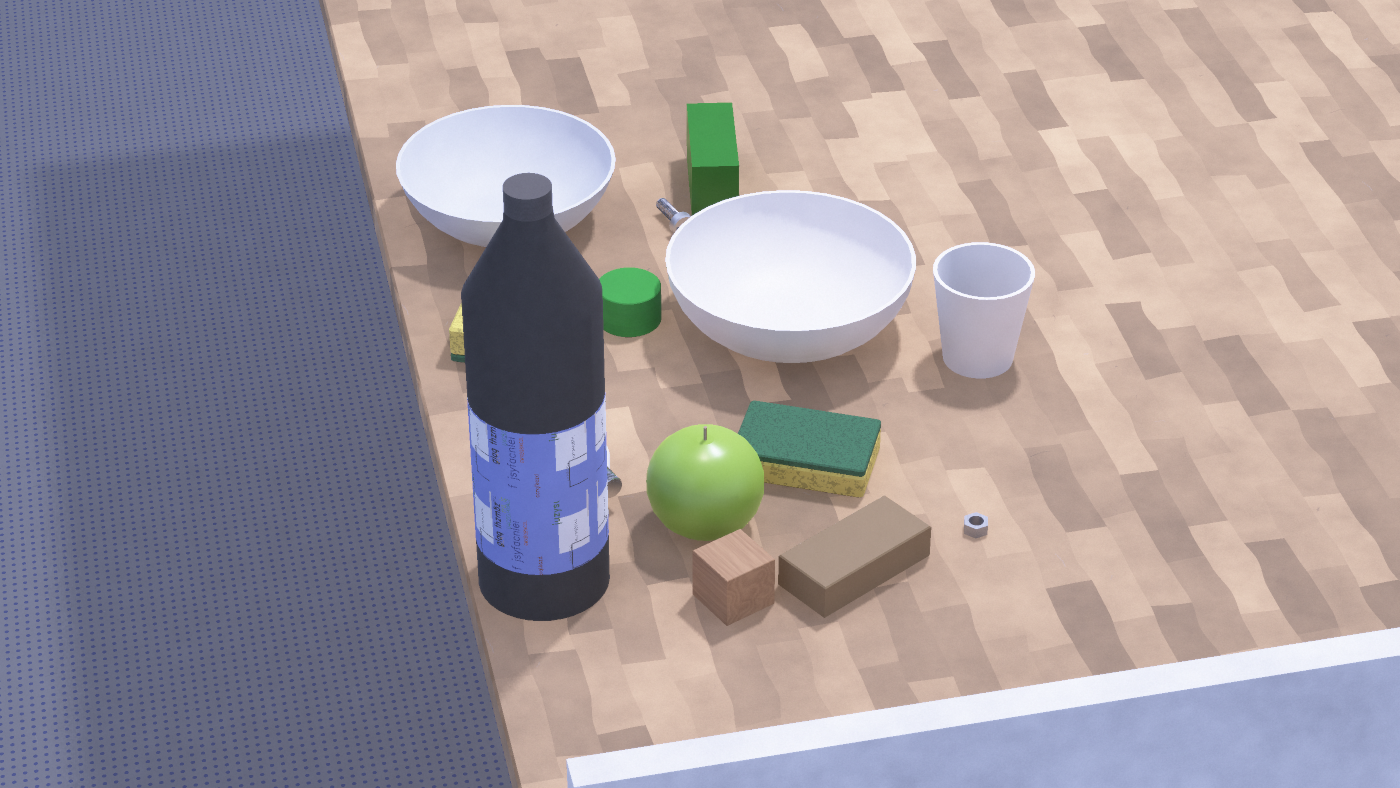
the bowl at pixel 494,149 camera range: 2.3 m.
the bottle at pixel 536,413 depth: 1.8 m.
sensor-to-cylinder at pixel 631,302 distance: 2.1 m.
the sponge at pixel 813,447 z-depth: 2.0 m.
